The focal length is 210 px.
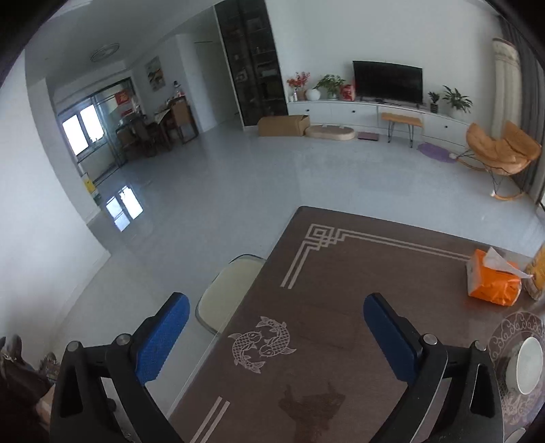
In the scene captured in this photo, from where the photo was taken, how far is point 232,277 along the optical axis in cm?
46.7

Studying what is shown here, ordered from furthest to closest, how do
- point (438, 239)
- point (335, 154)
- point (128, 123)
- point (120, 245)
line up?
point (128, 123) > point (335, 154) > point (120, 245) > point (438, 239)

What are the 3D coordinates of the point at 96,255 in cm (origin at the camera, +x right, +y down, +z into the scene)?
(-155.5, 17.9, 131.4)

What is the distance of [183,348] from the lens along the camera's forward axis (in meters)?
0.801

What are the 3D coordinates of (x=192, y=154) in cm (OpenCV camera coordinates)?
(-122.2, -117.3, 275.2)

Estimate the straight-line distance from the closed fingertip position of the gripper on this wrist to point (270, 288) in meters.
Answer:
0.259

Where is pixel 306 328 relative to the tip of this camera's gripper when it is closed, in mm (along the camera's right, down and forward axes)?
(50, 117, 181)

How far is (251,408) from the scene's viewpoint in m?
0.227

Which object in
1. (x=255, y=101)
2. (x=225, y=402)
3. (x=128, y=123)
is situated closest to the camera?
(x=225, y=402)

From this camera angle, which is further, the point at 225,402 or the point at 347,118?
the point at 347,118

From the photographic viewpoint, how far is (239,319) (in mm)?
342

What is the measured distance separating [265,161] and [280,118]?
837 mm

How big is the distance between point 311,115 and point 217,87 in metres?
2.302

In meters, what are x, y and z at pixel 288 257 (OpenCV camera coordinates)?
(0.026, 0.046, 0.427)

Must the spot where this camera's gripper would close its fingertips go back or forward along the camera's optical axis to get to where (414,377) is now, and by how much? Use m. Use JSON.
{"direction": "back", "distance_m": 0.081}

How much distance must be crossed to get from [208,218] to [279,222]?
0.549m

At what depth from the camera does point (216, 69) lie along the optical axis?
120.14 inches

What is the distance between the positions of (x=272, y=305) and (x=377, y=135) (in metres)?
2.584

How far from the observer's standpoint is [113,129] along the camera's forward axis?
324.8 centimetres

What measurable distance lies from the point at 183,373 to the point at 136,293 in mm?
674

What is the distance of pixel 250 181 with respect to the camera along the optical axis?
1795 millimetres

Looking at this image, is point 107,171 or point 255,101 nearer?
point 255,101

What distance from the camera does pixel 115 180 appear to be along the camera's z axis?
118.54 inches

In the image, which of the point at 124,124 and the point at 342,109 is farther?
the point at 124,124

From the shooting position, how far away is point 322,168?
174.8cm

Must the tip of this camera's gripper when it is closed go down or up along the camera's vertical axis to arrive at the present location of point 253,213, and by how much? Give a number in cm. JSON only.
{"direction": "up", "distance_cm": 17.9}

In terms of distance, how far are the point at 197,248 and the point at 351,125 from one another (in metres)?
2.273
